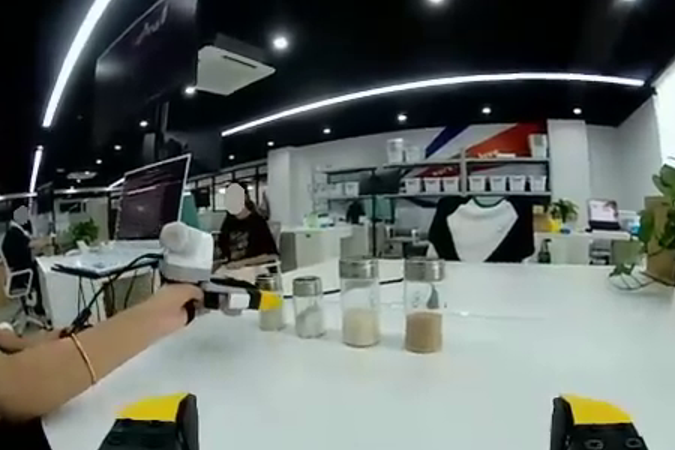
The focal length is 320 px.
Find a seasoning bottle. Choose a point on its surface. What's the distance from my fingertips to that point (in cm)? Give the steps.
Where the fingertips would meet: at (400, 386), depth: about 12.8 cm
Seasoning bottle: at (423, 272), depth: about 39.3 cm
Ahead = object depth - fingertip depth = 39.3 - 12.8 = 26.5 cm
Right of the fingertips: about 5.1 cm
Down from the fingertips: about -3.7 cm
Distance = sqrt(ahead^2 + right^2 + down^2) = sqrt(26.5^2 + 5.1^2 + (-3.7)^2) = 27.2 cm
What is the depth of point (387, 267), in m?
1.060
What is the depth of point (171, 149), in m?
1.673
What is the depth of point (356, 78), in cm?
382.4
